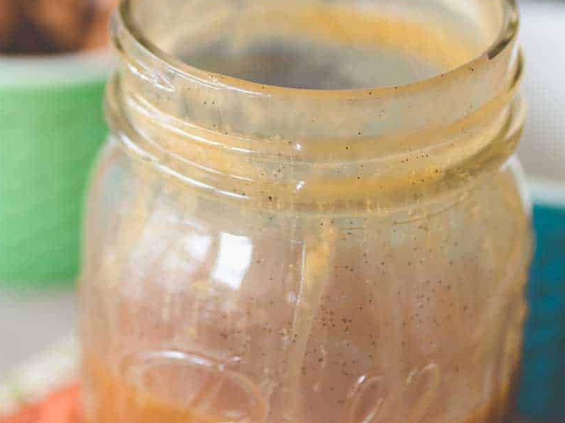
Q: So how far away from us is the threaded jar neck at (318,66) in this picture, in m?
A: 0.343 m
